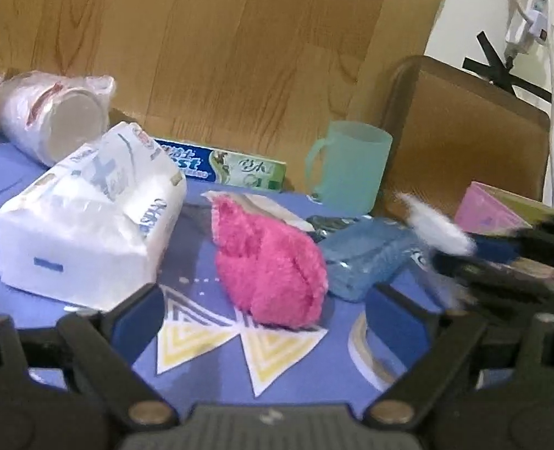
Camera distance of the spot at pixel column 494, row 38? Reply in plain English. 0.544 m.
What's the camera depth reading for the spot at pixel column 272, row 365? Reply in plain English. Estimated at 0.204 m.
The spot at pixel column 92, row 23 or the spot at pixel column 477, row 443, which one's closer? Reply in plain English. Going with the spot at pixel column 477, row 443.
